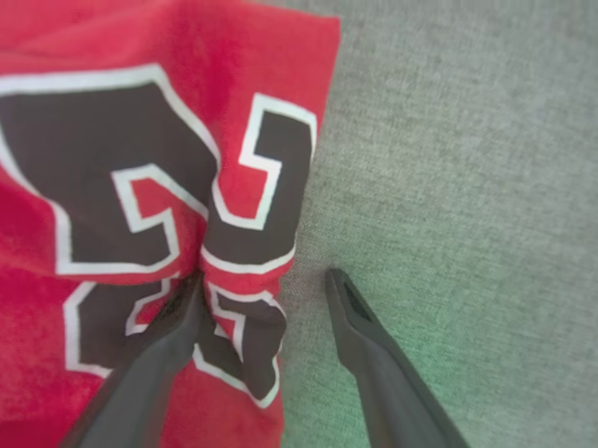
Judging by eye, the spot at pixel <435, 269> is 9.5cm from the camera.
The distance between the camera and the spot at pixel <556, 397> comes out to 10.3cm.
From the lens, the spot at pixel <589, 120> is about 9.5cm away.
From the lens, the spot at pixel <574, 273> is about 9.8cm away.
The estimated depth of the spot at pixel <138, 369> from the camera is 6.4cm.
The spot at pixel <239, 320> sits 8.2cm from the camera.
